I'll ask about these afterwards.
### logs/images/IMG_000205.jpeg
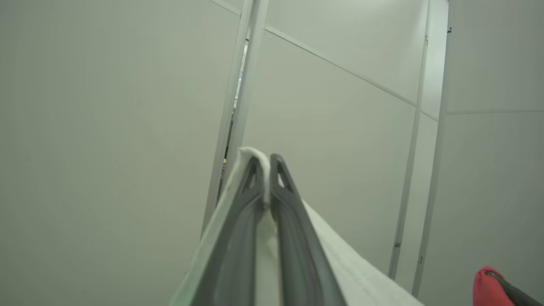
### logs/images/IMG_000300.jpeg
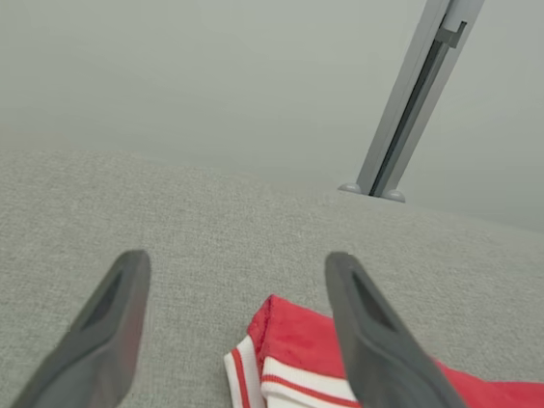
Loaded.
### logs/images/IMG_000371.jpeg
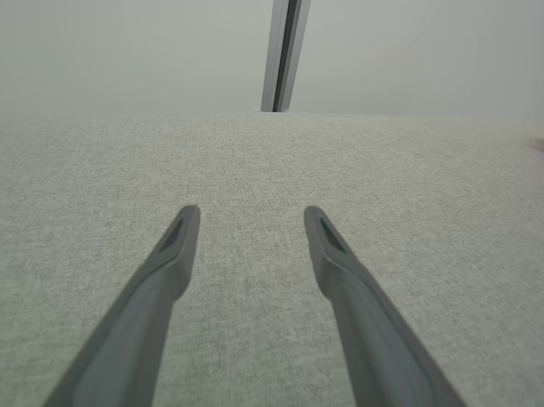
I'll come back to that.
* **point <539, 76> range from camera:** 73.4 cm
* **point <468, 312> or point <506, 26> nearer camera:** Point <468, 312>
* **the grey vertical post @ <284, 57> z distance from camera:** 59.3 cm
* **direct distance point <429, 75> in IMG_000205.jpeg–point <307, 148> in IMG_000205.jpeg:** 91.9 cm
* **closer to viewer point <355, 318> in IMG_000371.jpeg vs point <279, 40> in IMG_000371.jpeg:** Point <355, 318> in IMG_000371.jpeg
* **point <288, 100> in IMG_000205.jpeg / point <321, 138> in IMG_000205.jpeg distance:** 20.7 cm
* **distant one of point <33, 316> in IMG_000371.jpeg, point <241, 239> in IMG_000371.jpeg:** Point <241, 239> in IMG_000371.jpeg
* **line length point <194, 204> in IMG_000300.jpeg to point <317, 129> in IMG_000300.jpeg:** 40.2 cm
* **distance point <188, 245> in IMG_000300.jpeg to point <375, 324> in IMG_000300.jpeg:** 23.7 cm
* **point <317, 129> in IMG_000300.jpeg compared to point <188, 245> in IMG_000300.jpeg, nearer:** Point <188, 245> in IMG_000300.jpeg
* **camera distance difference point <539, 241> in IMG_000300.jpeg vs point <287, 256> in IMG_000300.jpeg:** 12.2 cm
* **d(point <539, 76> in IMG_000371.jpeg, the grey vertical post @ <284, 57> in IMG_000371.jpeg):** 72.0 cm
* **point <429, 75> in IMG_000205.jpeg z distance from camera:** 113.6 cm
